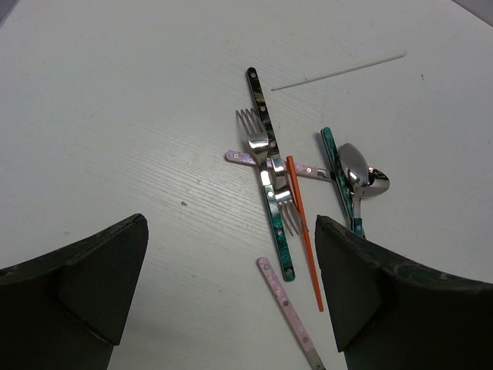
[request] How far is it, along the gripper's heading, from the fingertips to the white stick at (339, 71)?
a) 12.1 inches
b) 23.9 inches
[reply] a) 12.1 inches
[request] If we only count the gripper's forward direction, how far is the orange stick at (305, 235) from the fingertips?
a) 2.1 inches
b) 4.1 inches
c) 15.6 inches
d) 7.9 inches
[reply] b) 4.1 inches
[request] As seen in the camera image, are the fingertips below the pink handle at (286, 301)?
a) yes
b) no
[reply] b) no
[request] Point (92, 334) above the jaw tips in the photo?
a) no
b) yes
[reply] a) no
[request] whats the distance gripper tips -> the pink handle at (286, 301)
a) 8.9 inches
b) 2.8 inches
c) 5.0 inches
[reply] a) 8.9 inches
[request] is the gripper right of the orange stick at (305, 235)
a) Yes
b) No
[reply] b) No
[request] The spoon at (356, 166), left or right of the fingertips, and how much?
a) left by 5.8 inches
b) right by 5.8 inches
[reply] b) right by 5.8 inches
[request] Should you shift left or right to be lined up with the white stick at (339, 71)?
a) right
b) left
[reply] a) right
